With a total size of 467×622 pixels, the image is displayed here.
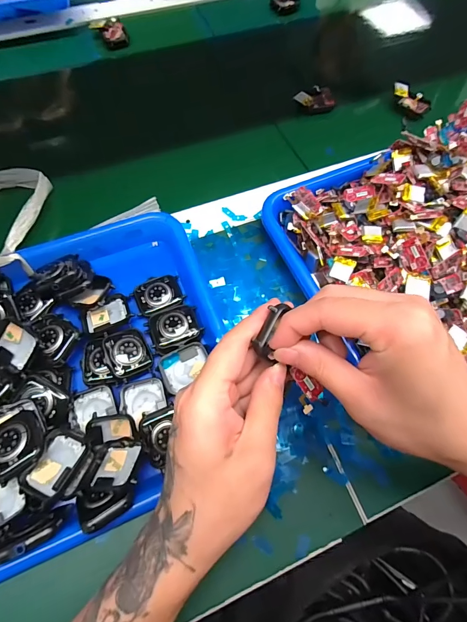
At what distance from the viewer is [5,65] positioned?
508mm

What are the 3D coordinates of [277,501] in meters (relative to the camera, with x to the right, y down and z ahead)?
(0.036, 0.154, 0.285)

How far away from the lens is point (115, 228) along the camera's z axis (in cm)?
34.5

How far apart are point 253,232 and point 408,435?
0.257 meters

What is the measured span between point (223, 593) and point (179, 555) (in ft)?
0.364

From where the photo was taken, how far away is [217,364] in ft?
0.637

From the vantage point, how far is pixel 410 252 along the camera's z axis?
29.2 centimetres

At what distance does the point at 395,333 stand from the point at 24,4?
0.664 metres

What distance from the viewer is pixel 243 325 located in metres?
0.209

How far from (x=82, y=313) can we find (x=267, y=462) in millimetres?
224

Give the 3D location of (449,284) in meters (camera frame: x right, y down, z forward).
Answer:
(0.186, -0.023, 0.293)

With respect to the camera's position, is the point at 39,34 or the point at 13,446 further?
the point at 39,34

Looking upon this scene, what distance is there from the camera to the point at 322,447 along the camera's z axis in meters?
0.301

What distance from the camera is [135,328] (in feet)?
1.052

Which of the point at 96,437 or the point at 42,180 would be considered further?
the point at 42,180

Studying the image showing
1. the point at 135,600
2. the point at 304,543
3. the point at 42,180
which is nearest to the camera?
the point at 135,600

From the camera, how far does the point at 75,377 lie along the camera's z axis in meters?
0.307

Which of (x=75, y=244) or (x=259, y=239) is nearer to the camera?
(x=75, y=244)

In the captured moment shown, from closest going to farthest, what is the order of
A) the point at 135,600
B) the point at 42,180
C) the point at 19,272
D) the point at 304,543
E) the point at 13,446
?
the point at 135,600 → the point at 13,446 → the point at 304,543 → the point at 19,272 → the point at 42,180

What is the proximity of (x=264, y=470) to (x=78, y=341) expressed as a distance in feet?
0.671

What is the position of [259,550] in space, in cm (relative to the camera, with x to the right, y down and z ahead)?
(2.1, 18.3, 27.2)

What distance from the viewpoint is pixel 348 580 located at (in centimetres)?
33.2

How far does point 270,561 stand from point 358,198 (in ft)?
1.075
